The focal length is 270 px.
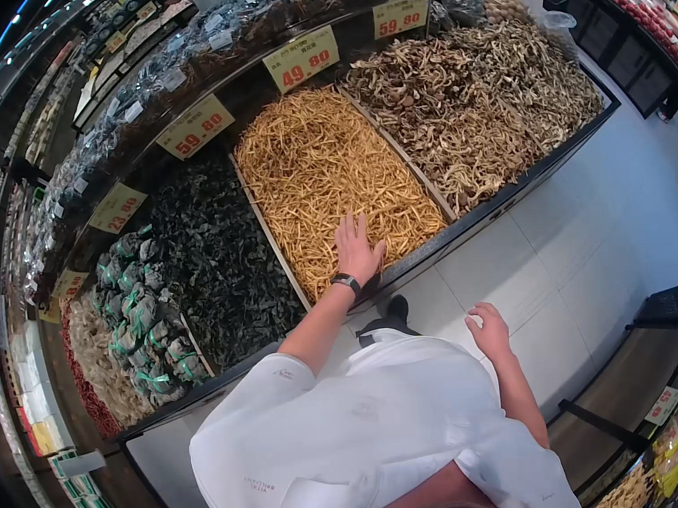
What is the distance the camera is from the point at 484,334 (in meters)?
0.52

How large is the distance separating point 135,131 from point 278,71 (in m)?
0.44

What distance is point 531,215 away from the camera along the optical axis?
135.5 cm

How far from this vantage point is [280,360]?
1.232 feet

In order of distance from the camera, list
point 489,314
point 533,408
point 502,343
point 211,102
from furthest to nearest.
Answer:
point 211,102, point 489,314, point 502,343, point 533,408

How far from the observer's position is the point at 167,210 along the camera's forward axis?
2.227ft

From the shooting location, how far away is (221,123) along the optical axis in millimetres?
710

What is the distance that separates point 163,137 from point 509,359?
3.362 feet

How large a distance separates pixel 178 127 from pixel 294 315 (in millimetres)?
623

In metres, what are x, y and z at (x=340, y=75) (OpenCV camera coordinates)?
(-0.007, -0.587, 0.763)

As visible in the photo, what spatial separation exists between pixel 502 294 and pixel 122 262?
194.5 centimetres

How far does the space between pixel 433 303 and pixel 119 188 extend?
5.232 ft

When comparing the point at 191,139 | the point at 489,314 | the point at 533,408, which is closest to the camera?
the point at 533,408

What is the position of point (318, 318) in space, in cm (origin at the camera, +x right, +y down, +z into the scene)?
(-3.8, 11.8, 49.5)

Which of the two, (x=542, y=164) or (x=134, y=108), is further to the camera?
(x=542, y=164)

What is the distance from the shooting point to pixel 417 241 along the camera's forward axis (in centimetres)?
69.4

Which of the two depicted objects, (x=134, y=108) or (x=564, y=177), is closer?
(x=134, y=108)

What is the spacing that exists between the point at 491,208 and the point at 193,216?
0.82 metres

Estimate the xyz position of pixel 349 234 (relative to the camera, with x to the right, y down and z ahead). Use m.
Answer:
(0.024, -0.045, 0.638)

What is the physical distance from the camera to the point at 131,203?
72.5 cm

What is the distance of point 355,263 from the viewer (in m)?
0.60

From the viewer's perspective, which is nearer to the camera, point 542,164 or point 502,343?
point 502,343

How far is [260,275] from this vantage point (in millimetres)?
722
